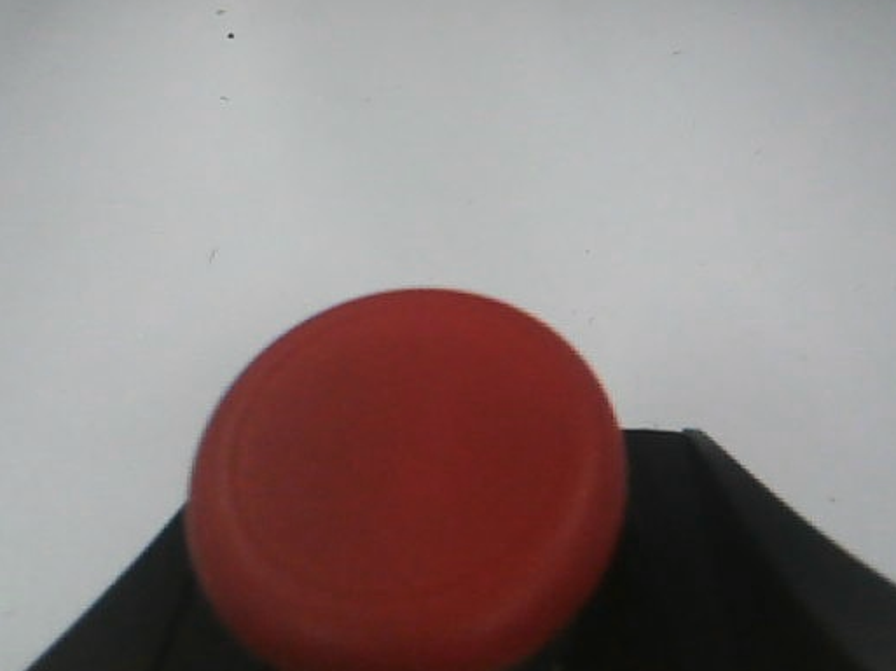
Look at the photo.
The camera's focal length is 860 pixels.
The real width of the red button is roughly 4.2 cm.
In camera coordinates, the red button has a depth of 7.6 cm.
